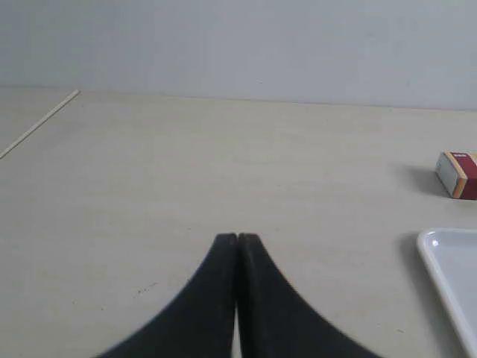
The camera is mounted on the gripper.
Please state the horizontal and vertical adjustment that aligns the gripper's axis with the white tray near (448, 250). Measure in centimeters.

right 21 and down 14

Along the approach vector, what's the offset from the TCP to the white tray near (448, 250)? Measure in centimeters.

21

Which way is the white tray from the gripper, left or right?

right

